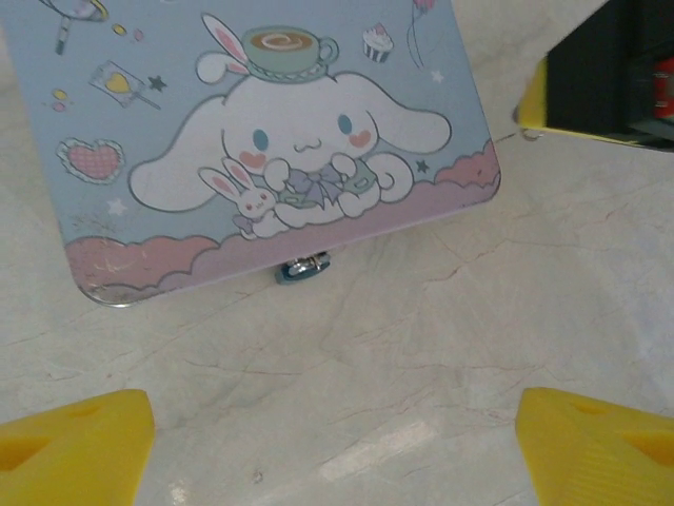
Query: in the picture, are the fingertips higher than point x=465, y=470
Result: Yes
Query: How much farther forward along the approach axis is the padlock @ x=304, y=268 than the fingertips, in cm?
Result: 12 centimetres
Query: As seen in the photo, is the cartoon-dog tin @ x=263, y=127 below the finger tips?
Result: No
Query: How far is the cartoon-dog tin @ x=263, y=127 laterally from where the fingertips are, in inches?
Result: Left 1 inch
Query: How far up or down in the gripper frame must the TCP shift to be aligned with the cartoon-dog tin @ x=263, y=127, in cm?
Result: Up 5 centimetres
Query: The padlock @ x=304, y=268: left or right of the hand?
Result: Left
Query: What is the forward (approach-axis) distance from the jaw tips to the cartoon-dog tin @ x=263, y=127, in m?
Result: 0.09 metres
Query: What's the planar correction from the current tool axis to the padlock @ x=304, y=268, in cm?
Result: Left 1 centimetre; down 3 centimetres
